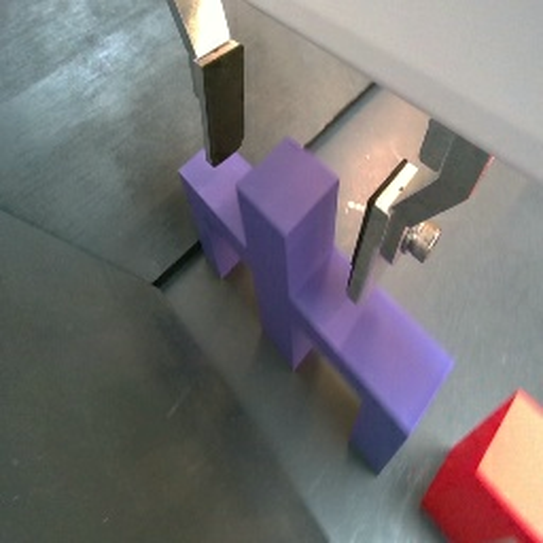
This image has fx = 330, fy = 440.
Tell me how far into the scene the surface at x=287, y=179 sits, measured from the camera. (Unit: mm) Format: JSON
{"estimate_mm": 135}
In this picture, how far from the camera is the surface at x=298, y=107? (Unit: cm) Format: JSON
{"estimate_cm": 27.6}
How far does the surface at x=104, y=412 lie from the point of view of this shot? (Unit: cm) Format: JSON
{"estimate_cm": 13.9}
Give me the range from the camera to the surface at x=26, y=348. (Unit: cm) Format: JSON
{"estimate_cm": 13.9}
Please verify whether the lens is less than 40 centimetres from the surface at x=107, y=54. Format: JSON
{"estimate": true}
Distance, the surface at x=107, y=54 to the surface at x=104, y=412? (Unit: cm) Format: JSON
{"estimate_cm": 17.8}
